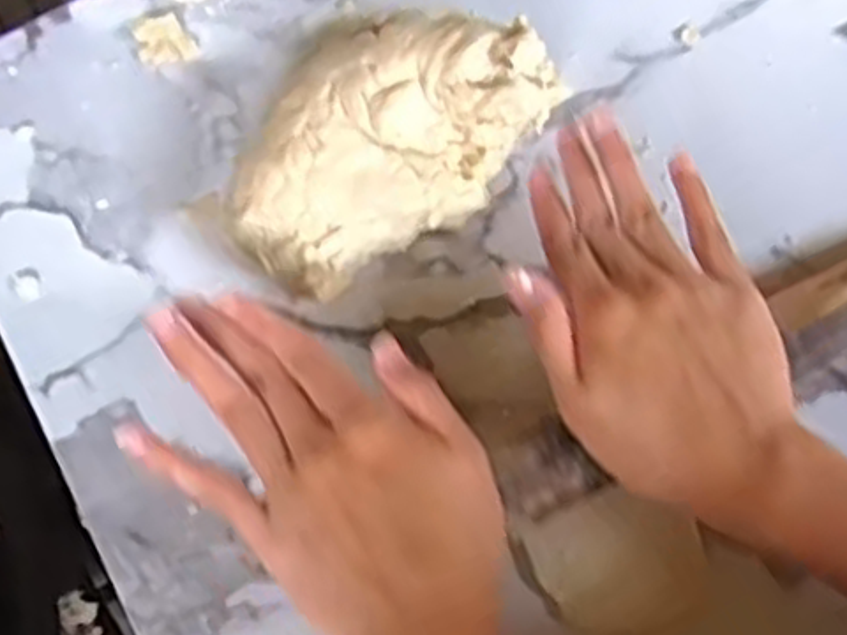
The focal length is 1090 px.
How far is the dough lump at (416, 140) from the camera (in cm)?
45.8
